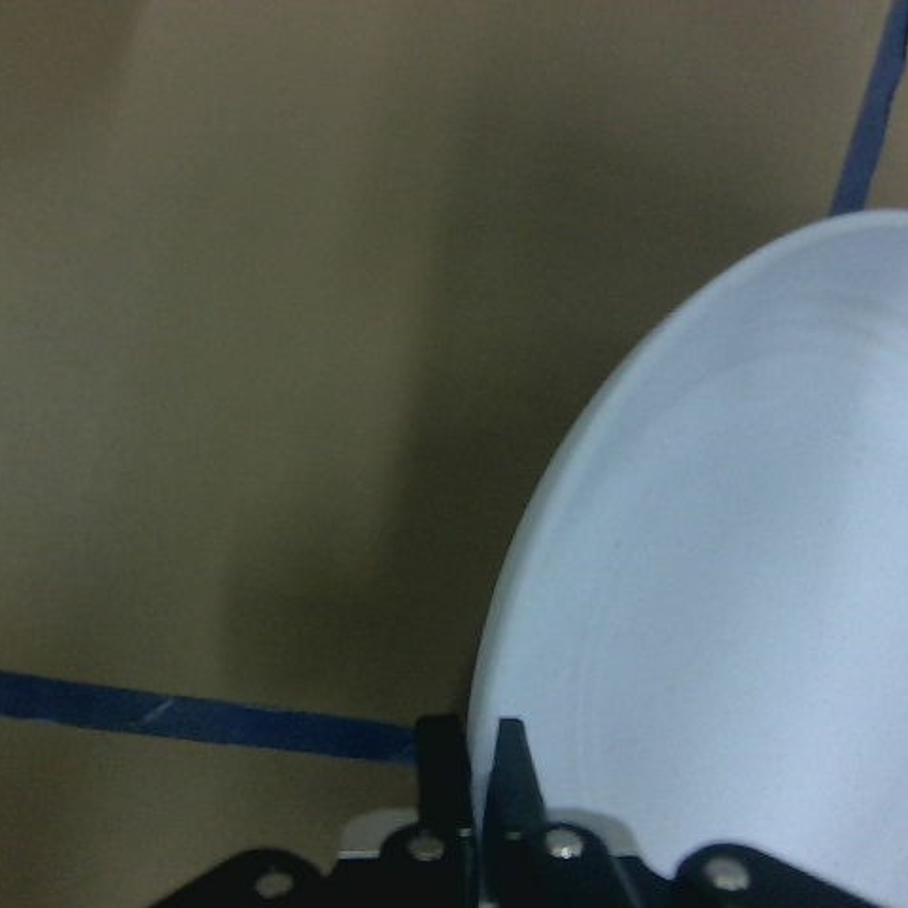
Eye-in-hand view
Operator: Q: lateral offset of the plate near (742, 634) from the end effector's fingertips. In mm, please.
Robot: Right by 68 mm.
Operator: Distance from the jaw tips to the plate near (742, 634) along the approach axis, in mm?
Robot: Approx. 49 mm.
